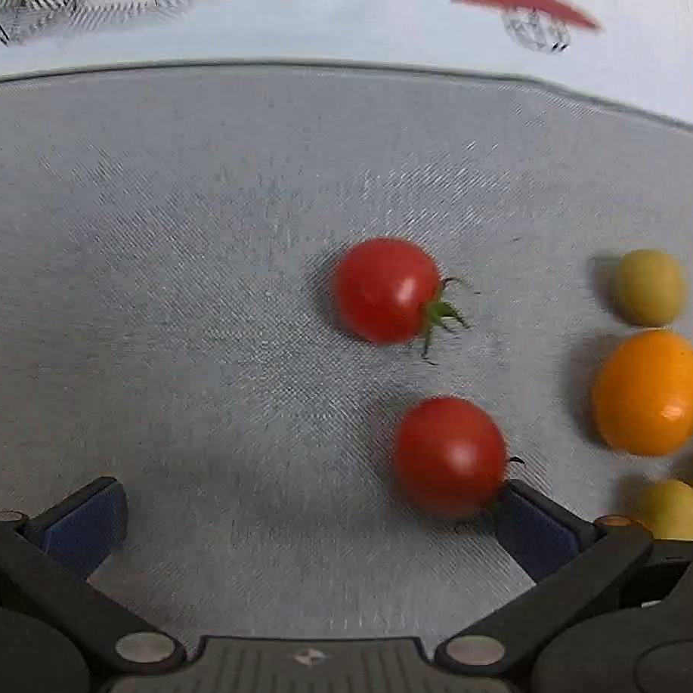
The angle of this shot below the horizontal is 70°.
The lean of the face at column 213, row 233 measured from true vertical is 90°.
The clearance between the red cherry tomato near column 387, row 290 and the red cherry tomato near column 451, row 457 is 18 mm.
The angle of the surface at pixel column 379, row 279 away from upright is 63°.
